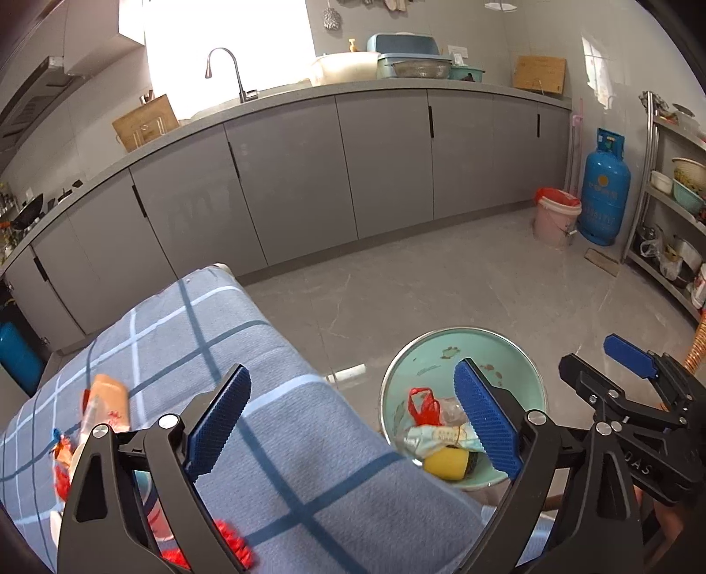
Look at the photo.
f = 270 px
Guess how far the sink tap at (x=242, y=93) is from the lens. 101.8 cm or so.
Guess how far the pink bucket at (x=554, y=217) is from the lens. 100.1 cm or so.
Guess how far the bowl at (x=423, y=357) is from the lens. 37.7 cm or so.
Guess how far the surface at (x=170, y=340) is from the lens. 29.0 cm or so.
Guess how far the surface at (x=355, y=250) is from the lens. 127.7 cm or so.
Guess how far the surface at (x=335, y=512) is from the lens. 13.6 cm or so.
